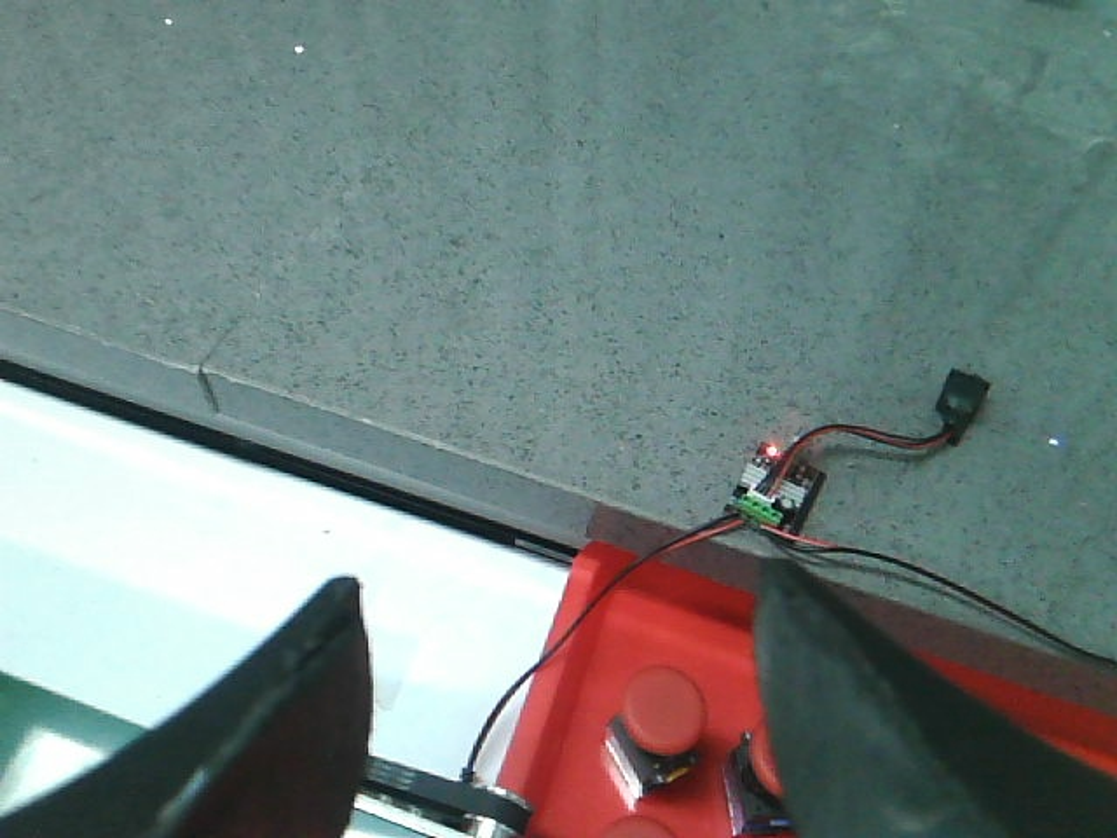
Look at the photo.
Give me the width of the red button located at (665,706), please. Answer in a sentence.
Answer:
From the image, the width of the red button located at (665,706) is estimated at 3.6 cm.
I'd like to know which is nearer the camera: the red tray or the red button located at (665,706). Answer in a sentence.
Answer:
From the camera's viewpoint, the closer of the red tray and the red button located at (665,706) is the red button.
